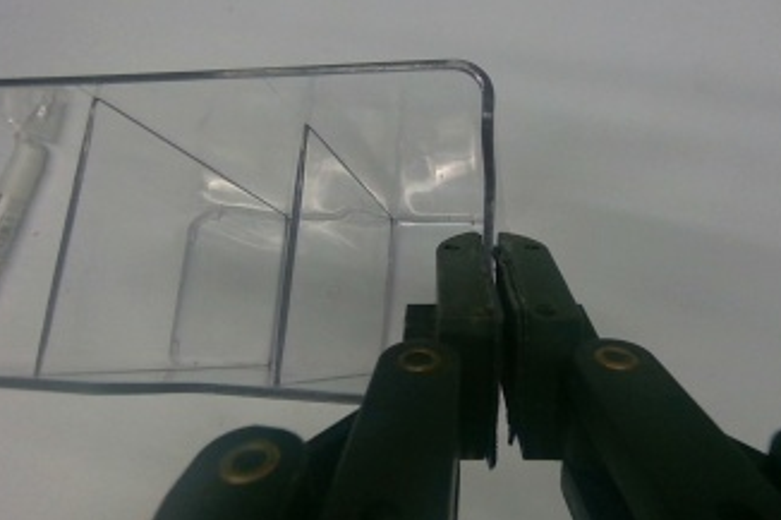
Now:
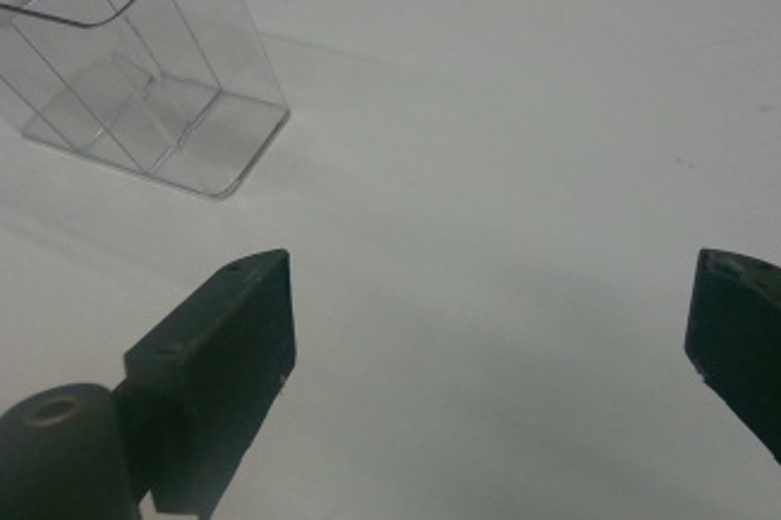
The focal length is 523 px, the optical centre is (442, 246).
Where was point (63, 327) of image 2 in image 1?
out of view
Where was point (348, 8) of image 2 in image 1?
[500, 63]
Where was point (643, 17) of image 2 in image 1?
out of view
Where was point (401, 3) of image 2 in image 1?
[576, 40]
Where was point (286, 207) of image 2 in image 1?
hidden
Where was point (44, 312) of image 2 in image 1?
out of view
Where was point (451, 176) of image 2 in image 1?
[760, 354]
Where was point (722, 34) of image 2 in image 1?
out of view
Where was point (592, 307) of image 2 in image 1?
out of view
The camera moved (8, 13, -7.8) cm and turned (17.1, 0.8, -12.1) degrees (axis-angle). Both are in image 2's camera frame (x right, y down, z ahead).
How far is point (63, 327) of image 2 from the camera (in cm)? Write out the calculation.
In image 1: out of view, so can't triangulate
Depth ≈ 20.0 cm
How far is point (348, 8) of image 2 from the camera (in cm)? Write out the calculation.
In image 1: (500, 63)
Lens distortion: small
Without the rotation = (500, 63) rotated by (-17.1, -0.8, 12.1) degrees = (509, 239)
Parallax in y = 239 − 8 = 231 px
Pixels from centre = 239 − 246 = -7 px
Depth = (focal length × move down − pixels from centre × move ahead) ÷ parallax = (523 × 13 − (-7) × (-7.8)) ÷ 231 = (6799 − 54.6) ÷ 231 = 6744.4 ÷ 231 = 29.2 cm
